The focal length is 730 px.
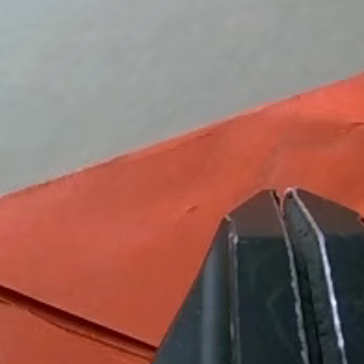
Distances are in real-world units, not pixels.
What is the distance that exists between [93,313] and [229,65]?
0.05m

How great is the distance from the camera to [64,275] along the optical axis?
0.338 feet

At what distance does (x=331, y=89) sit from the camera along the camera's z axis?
0.383 ft

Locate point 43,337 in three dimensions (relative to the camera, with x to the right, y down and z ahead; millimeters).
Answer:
(-18, 21, 99)

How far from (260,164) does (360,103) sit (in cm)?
1.9

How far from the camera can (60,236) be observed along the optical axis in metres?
0.11

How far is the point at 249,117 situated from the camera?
115 millimetres

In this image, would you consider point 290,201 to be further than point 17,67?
No

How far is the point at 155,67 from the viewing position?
0.12m

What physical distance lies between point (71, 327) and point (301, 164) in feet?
0.14

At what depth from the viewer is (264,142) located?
0.11 m

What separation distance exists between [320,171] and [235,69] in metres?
0.02

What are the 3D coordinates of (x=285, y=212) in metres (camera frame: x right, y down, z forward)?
(0.013, 0.004, 0.092)

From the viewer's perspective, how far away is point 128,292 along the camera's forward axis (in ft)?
0.33

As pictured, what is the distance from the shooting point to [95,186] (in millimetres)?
112

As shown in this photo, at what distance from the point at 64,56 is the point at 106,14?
0.041 ft

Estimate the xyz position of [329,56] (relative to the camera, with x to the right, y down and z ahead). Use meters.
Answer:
(0.025, -0.021, 0.122)

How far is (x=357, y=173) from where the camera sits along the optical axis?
0.11m

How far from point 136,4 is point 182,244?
5.1cm
